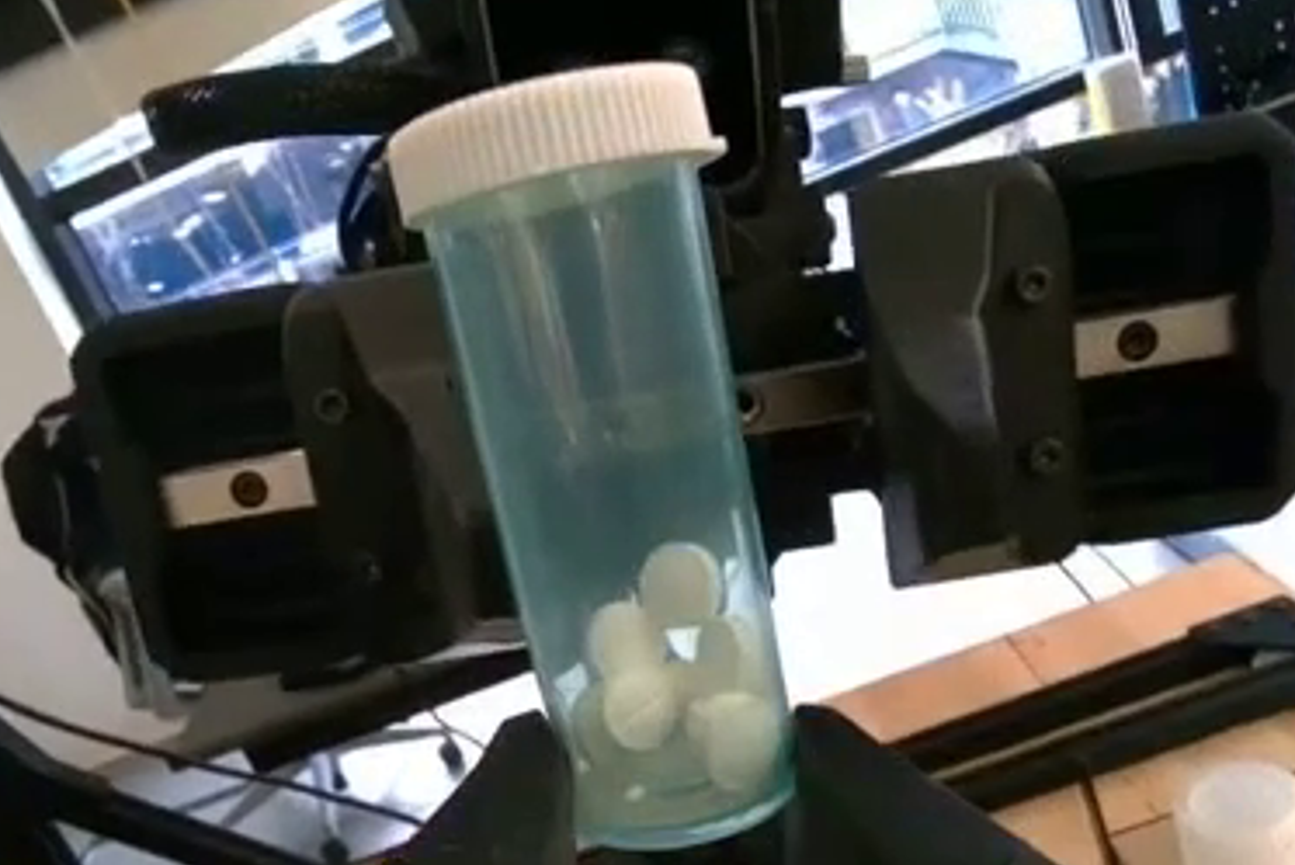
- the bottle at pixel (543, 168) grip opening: 2.4 cm
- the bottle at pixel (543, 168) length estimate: 7.0 cm
